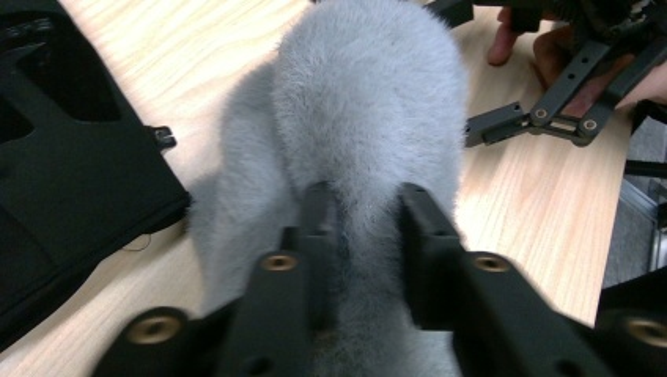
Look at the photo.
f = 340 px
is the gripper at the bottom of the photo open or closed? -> it's partly open, with a gap between its two jaws.
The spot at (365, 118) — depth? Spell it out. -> four inches
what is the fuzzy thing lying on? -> a light wood-grain table
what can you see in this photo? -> there's a grey fuzzy item, a black fabric item, a pale wooden tabletop, black gripper jaws in front, another black linkage at the upper right and part of someone's hand.
